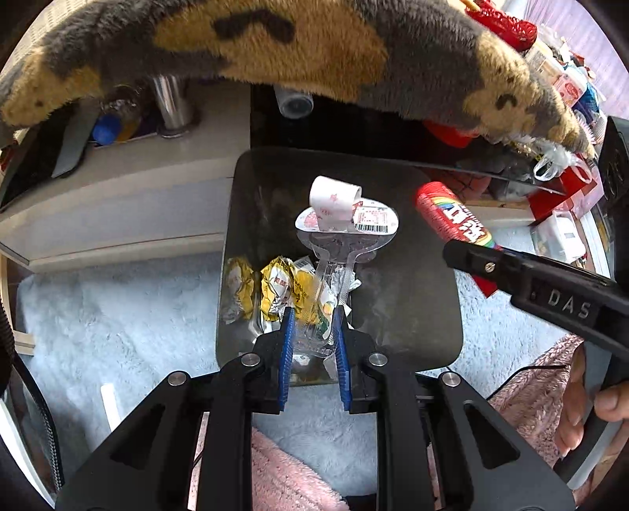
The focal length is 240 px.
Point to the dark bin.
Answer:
[416,299]

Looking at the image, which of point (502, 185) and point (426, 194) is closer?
point (426, 194)

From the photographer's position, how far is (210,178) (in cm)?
21.7

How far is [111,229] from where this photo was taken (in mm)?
252

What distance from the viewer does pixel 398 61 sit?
0.102 meters

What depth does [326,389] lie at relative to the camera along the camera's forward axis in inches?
13.68

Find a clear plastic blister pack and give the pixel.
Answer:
(346, 232)

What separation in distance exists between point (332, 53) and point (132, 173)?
205mm

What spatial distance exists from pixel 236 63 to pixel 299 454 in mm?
477

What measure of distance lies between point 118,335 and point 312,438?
378mm

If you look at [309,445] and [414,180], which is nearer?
[414,180]

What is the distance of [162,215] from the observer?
25.8 centimetres

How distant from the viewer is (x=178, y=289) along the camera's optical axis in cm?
35.7

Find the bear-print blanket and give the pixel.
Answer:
(275, 43)

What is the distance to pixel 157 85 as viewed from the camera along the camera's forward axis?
14.3cm

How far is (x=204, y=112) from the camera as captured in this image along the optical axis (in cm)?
21.1

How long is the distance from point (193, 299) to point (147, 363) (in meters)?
0.146

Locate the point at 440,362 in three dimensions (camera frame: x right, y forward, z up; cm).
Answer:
(10.2, 16.2, -8.8)

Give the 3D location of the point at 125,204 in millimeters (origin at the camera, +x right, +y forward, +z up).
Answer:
(-217, 212, 56)

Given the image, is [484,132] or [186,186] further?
[186,186]
